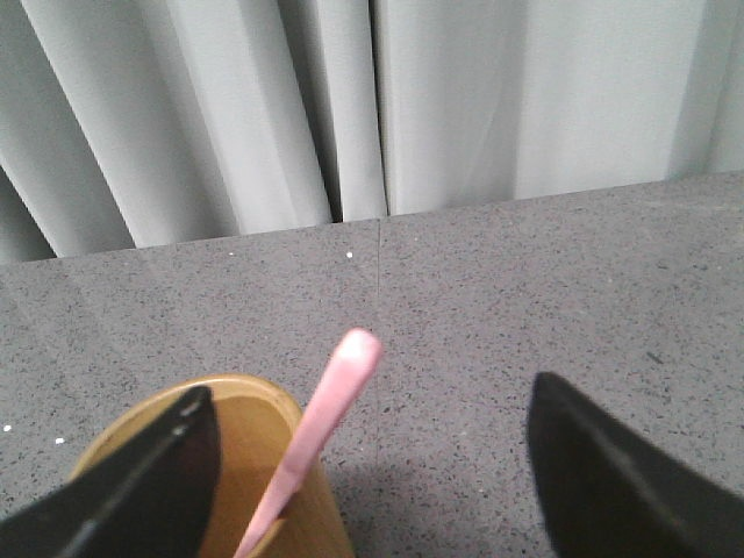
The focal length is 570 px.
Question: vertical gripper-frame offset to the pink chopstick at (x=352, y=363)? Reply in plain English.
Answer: According to the wrist camera, the pink chopstick at (x=352, y=363) sits relative to the claw's center line at 1.9 cm up.

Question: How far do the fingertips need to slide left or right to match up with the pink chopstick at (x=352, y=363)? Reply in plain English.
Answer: The side-to-side move that centers the gripper on the pink chopstick at (x=352, y=363) is 0.6 cm to the left.

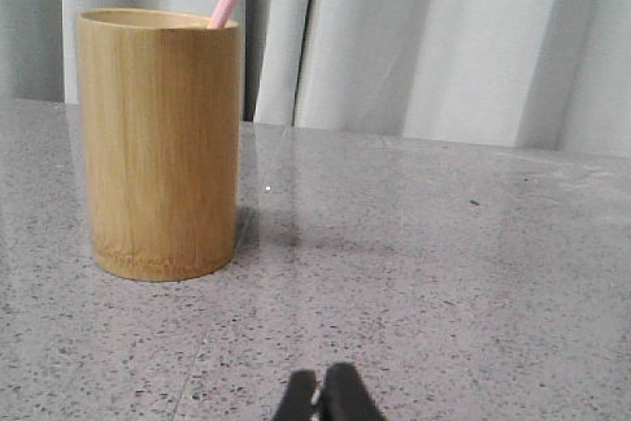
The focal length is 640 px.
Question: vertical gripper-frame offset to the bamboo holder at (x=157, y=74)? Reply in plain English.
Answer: According to the wrist camera, the bamboo holder at (x=157, y=74) sits relative to the claw's center line at 3.9 cm up.

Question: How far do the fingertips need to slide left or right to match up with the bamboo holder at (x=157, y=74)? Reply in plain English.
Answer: The side-to-side move that centers the gripper on the bamboo holder at (x=157, y=74) is 7.8 cm to the left.

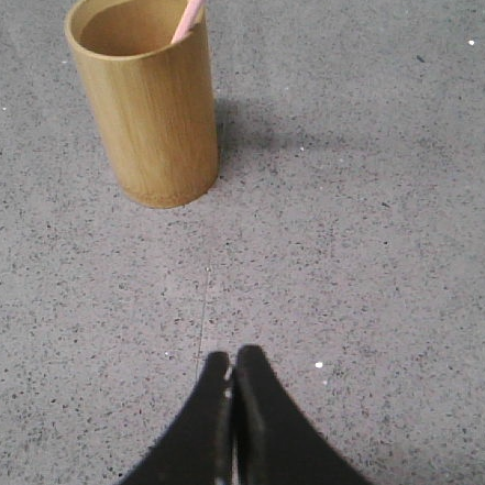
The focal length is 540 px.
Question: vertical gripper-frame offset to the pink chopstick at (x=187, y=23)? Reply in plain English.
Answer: According to the wrist camera, the pink chopstick at (x=187, y=23) sits relative to the claw's center line at 7.8 cm up.

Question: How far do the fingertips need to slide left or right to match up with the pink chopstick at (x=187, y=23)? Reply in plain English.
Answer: The side-to-side move that centers the gripper on the pink chopstick at (x=187, y=23) is 2.9 cm to the left.

